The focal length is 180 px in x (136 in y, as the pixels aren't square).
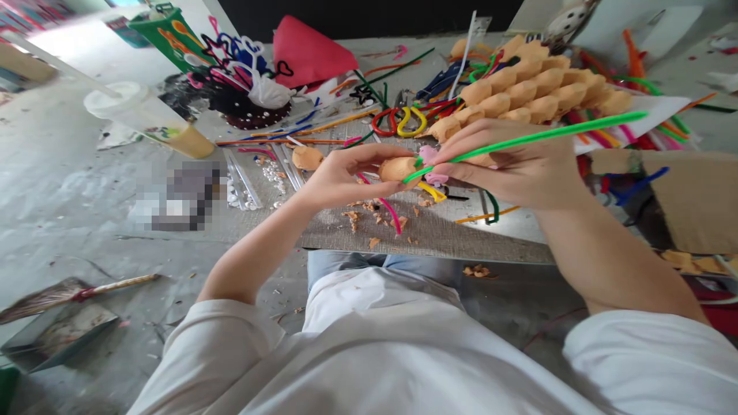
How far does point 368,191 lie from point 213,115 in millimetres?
535

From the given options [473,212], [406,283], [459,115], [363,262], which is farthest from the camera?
[363,262]

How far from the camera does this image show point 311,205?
206mm

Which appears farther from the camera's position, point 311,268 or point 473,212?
point 311,268

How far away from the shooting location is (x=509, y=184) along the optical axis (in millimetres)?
145

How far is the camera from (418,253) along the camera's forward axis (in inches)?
10.39

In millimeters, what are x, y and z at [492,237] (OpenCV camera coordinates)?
(194, 55, 268)

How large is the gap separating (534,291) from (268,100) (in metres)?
1.649

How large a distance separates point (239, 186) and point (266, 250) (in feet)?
0.649

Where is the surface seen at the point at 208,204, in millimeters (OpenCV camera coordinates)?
(-296, -11, 354)

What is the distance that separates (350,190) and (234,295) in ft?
0.831

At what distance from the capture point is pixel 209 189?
0.355 m

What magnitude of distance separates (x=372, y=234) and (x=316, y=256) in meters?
0.408

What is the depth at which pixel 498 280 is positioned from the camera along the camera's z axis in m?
1.041

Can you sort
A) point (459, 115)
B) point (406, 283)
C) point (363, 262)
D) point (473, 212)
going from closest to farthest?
point (473, 212)
point (459, 115)
point (406, 283)
point (363, 262)

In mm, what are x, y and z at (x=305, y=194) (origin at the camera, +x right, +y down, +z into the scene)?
(-62, -23, 203)

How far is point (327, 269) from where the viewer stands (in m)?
0.526

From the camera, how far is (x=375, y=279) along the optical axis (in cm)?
41.5

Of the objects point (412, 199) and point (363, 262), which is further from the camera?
point (363, 262)

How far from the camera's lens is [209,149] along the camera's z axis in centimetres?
37.9

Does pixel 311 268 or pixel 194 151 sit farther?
pixel 311 268

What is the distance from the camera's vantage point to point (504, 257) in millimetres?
256

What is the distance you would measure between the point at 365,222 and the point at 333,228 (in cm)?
5.2
